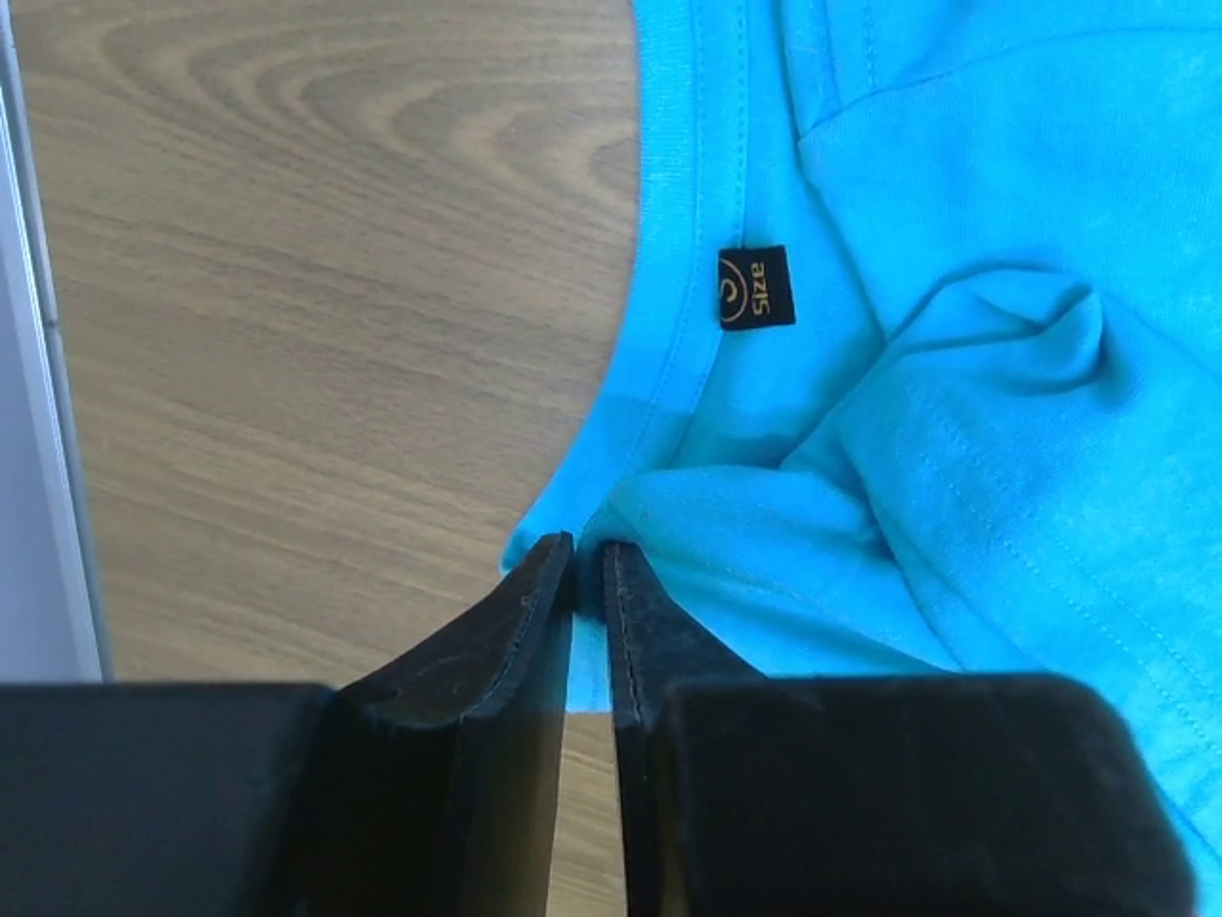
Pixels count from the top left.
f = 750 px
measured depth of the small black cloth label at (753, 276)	15 centimetres
